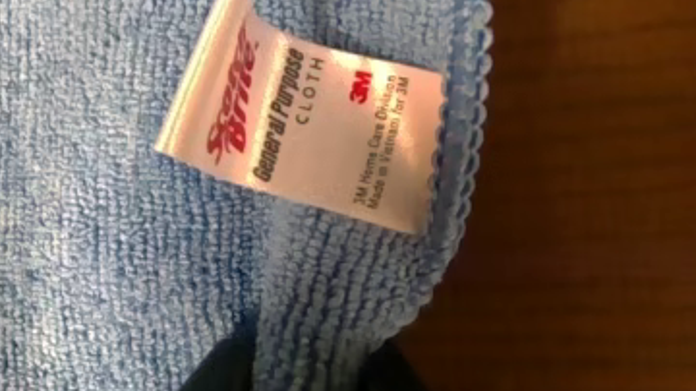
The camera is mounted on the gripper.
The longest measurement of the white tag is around 4 centimetres.
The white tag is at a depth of 9 centimetres.
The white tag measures 2 centimetres across.
